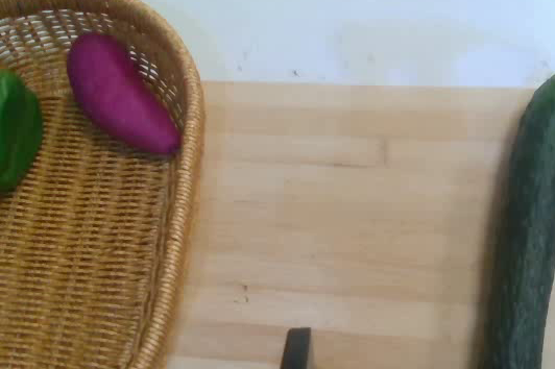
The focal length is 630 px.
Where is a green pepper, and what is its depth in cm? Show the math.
Location: (19, 104)
Edges: (21, 80), (21, 179)
Size in pixels = 179 - 80 = 99 px
Physical size ~ 7.1 cm
Depth = focal length * physical size / size in pixels = 630 * 7.1 / 99 = 45.2 cm
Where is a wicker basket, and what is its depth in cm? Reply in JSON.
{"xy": [96, 220], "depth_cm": 44.8}
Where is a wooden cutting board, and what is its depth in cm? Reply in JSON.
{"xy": [348, 204], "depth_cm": 43.7}
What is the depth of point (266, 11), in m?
0.526
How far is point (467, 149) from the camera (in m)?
0.447
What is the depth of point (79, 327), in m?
0.414
